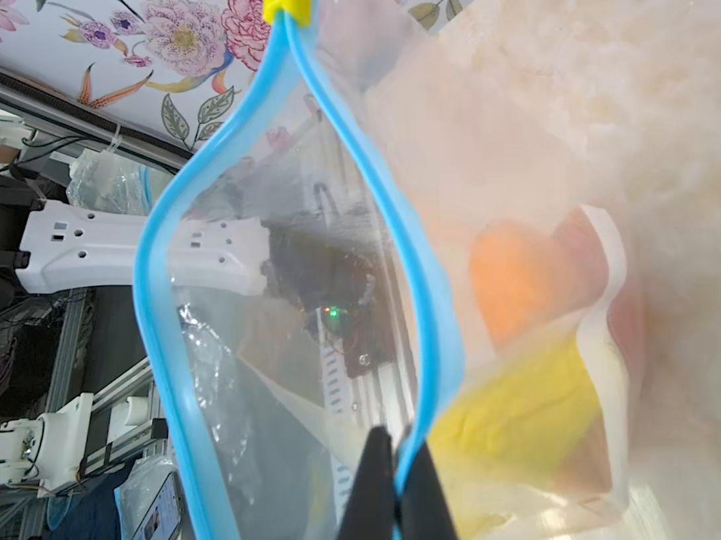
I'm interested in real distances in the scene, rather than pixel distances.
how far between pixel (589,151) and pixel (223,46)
50.5 centimeters.

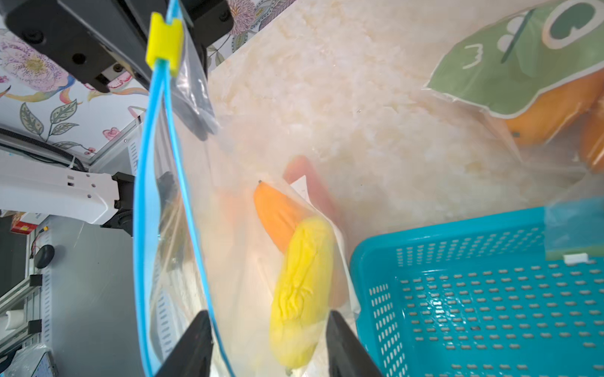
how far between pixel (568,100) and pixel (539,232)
11.6 centimeters.

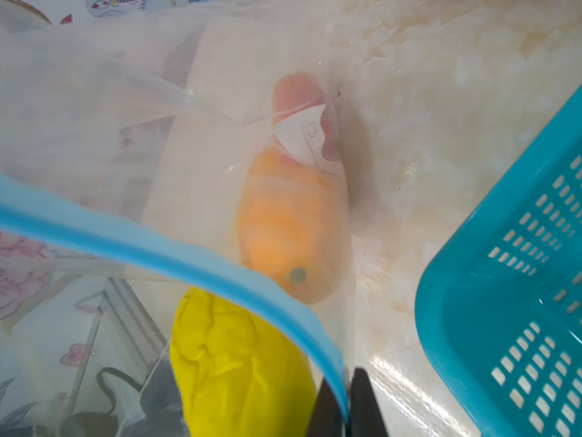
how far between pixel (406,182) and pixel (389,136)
4.4 centimeters.

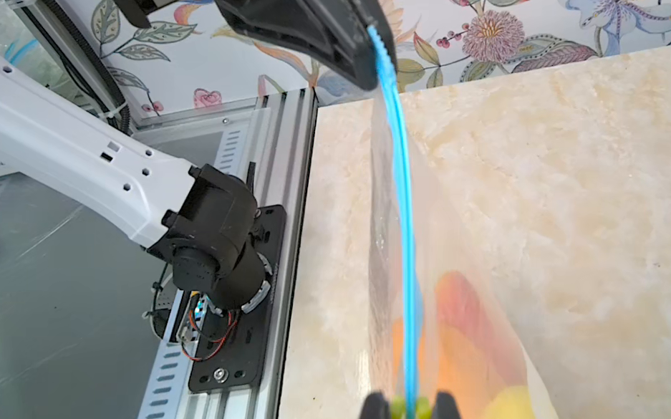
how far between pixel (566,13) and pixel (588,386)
47.0 centimeters.

